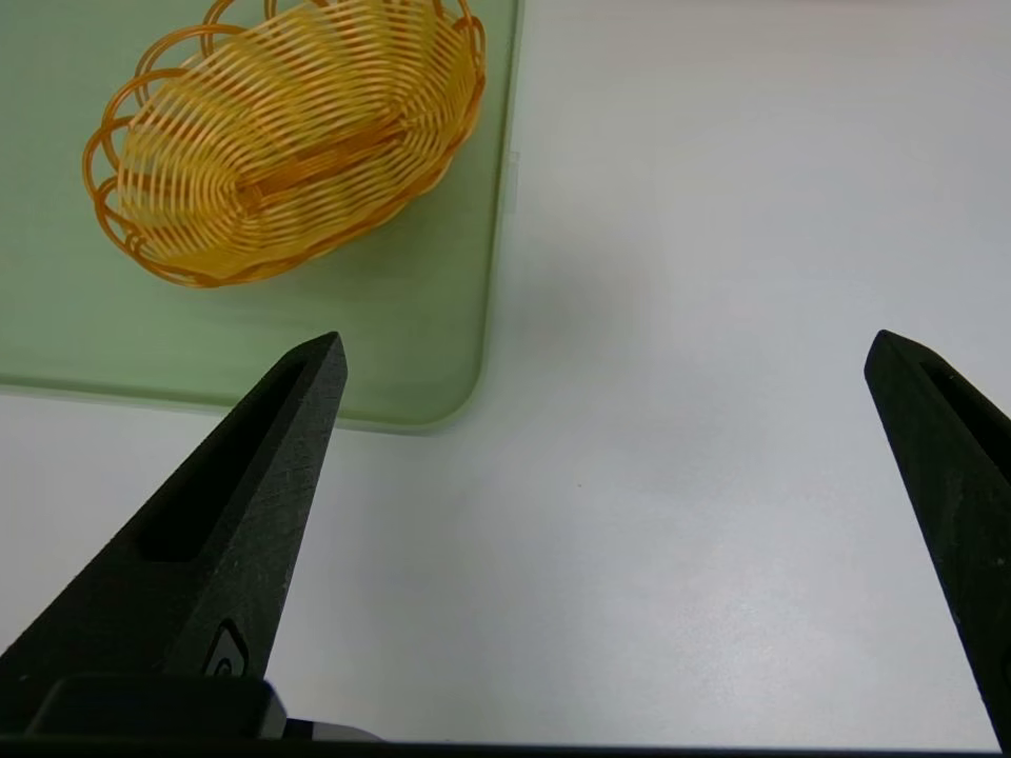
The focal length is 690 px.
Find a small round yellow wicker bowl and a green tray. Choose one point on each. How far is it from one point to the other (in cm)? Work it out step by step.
Small round yellow wicker bowl: pixel (298, 130), depth ~ 32.1 cm
Green tray: pixel (13, 301), depth ~ 34.4 cm
Difference across the image ~ 17.3 cm
Depth difference = 34.4 - 32.1 = 2.3 cm
Total distance = sqrt(difference across the image**2 + depth difference**2) = sqrt(17.3**2 + 2.3**2) = 17.5 cm
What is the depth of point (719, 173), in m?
0.329
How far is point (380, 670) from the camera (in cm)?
32.1
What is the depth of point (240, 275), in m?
0.292
